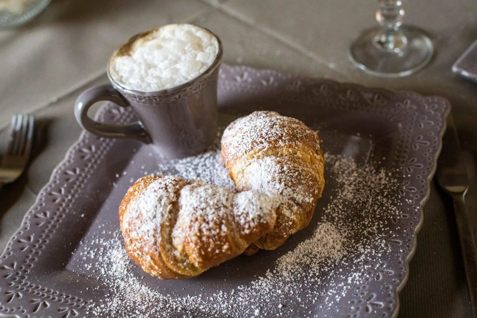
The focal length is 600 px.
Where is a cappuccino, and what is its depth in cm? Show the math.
Position in the image: (164, 58)
Endpoints: (109, 73), (217, 42)
Apparent size = sqrt((217 - 109)^2 + (73 - 42)^2) = 112 px
Physical size ≈ 7.4 cm
Depth = focal length * physical size / apparent size = 600 * 7.4 / 112 = 39.6 cm
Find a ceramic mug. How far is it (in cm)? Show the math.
Position in the image: (160, 112)
Endpoints: (74, 113), (216, 112)
Apparent size = sqrt((216 - 74)^2 + (113 - 112)^2) = 142 px
Physical size ≈ 9.6 cm
Depth = focal length * physical size / apparent size = 600 * 9.6 / 142 = 40.6 cm
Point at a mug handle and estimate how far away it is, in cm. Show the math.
Position in the image: (107, 128)
Endpoints: (78, 96), (150, 143)
Apparent size = sqrt((150 - 78)^2 + (143 - 96)^2) = 86 px
Physical size ≈ 5.8 cm
Depth = focal length * physical size / apparent size = 600 * 5.8 / 86 = 40.5 cm
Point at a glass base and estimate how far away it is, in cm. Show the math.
Position in the image: (392, 57)
Endpoints: (350, 55), (432, 51)
Apparent size = sqrt((432 - 350)^2 + (55 - 51)^2) = 82 px
Physical size ≈ 6.7 cm
Depth = focal length * physical size / apparent size = 600 * 6.7 / 82 = 49.0 cm
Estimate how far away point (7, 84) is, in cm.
53.7
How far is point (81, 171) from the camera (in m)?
0.43
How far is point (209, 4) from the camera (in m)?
0.59
